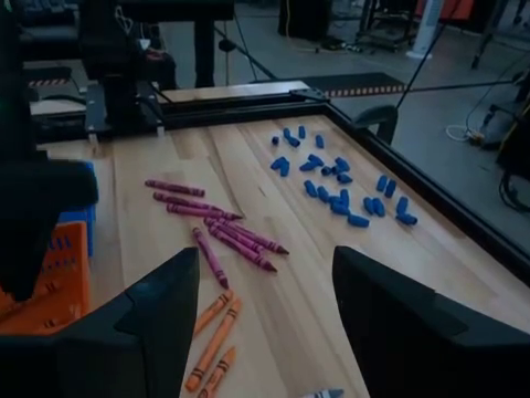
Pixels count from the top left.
1. Can you tell if the magenta crayon at (x=211, y=259) is to the right of your hand? Answer in JSON.
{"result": false}
2. Would the gripper be moving away from the orange crayon at (x=209, y=314) if it traveled left? Answer in JSON.
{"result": false}
3. moving the gripper 12 inches forward: do the fingertips end up short of the orange crayon at (x=209, y=314)? Answer in JSON.
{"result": false}
4. Does a forward translation of 20 inches carry the gripper's fingertips past the point level with the magenta crayon at (x=211, y=259)? Answer in JSON.
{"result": true}
